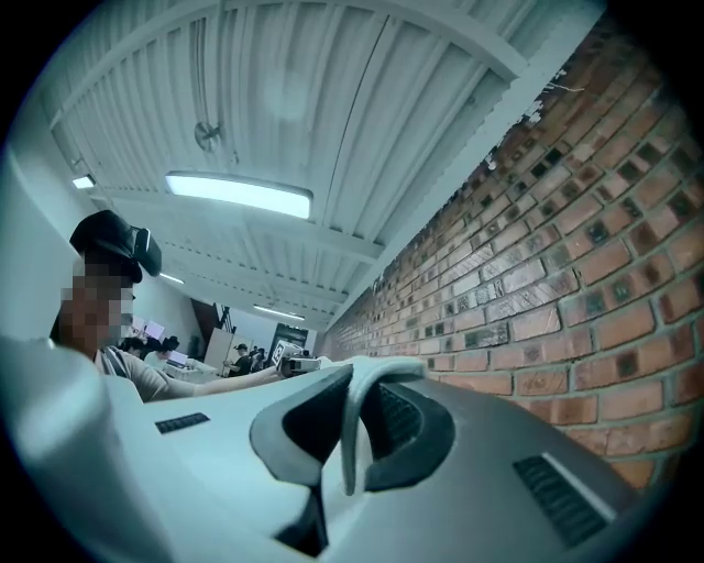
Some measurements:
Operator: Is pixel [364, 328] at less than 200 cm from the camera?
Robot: yep
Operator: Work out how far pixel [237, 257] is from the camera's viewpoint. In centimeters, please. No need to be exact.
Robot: approx. 239 cm
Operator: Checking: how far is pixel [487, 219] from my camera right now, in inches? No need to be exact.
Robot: approx. 17 in
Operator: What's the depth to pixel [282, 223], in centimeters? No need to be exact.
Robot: approx. 146 cm
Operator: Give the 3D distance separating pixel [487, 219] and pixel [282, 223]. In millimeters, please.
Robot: approx. 1566 mm
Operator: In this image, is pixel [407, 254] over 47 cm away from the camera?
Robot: yep
